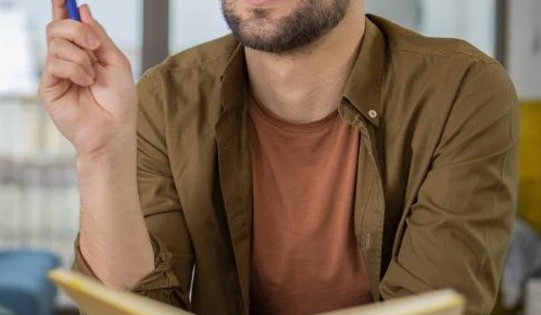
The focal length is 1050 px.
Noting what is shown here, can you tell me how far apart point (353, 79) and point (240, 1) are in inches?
7.1

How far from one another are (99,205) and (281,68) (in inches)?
16.3

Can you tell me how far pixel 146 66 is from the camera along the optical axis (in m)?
4.85

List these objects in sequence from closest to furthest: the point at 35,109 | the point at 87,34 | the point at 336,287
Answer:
the point at 87,34 → the point at 336,287 → the point at 35,109

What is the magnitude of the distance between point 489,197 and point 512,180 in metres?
0.07

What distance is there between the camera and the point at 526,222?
4.53m

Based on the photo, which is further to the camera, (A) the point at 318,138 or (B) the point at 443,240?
(A) the point at 318,138

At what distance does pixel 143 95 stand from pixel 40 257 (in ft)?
8.24

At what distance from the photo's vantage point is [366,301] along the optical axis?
4.61 ft

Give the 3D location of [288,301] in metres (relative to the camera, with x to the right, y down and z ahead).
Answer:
(0.02, 0.19, 1.39)

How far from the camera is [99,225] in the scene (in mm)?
1125

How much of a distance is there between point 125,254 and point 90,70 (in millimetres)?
211

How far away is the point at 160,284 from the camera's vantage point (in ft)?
3.89

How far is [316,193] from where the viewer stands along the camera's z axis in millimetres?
1429

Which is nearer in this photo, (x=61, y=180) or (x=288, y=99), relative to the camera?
(x=288, y=99)

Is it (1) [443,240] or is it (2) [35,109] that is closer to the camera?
(1) [443,240]

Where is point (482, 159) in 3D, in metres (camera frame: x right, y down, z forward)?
(0.25, 0.00, 1.27)

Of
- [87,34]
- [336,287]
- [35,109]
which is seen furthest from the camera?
[35,109]

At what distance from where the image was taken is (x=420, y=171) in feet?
4.34

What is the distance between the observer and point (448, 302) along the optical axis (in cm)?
64

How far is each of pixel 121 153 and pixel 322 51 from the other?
409 millimetres

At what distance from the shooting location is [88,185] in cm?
113

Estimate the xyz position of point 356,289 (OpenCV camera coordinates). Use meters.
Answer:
(0.11, 0.17, 1.40)
